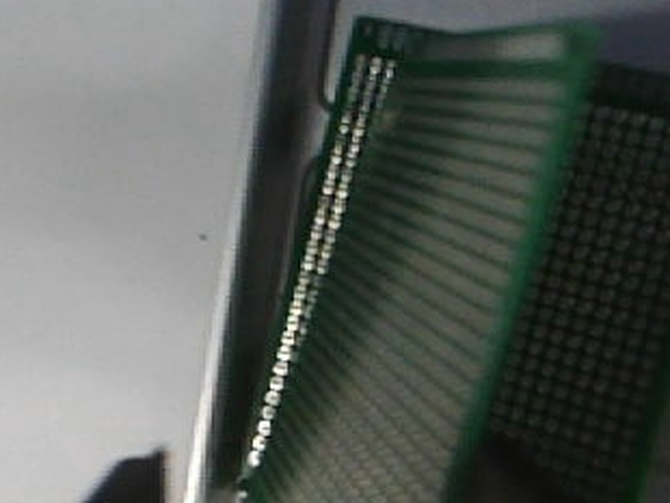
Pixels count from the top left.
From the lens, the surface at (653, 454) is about 15 centimetres away.
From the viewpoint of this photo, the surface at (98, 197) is 19 centimetres away.
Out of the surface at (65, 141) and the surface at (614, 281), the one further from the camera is the surface at (65, 141).
